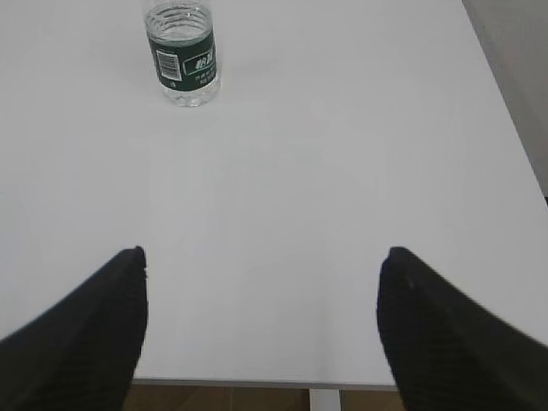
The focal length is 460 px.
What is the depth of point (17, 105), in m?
0.448
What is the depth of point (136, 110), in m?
0.453
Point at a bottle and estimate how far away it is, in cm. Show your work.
Location: (181, 37)
Opposite edges: (146, 34), (212, 26)
Size in pixels = √((212 - 146)² + (34 - 26)²) = 66 px
Physical size ≈ 5.7 cm
Distance = focal length × physical size / size in pixels = 460 × 5.7 / 66 = 39.7 cm
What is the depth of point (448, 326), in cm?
8.1
